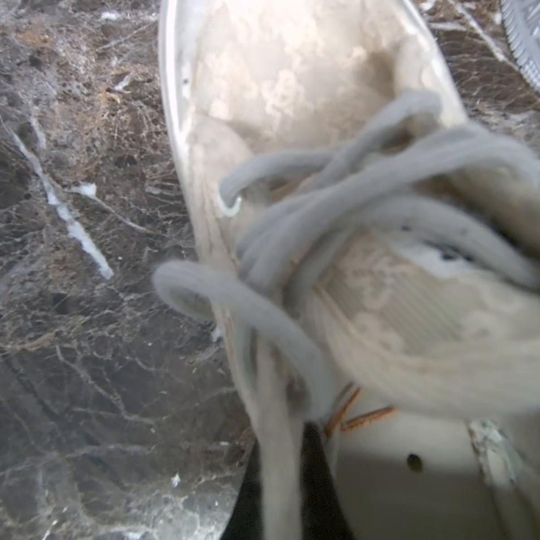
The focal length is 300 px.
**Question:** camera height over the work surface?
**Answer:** approx. 137 mm

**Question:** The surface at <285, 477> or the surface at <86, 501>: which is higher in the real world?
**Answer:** the surface at <285, 477>

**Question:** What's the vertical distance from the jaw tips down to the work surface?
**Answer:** approx. 34 mm

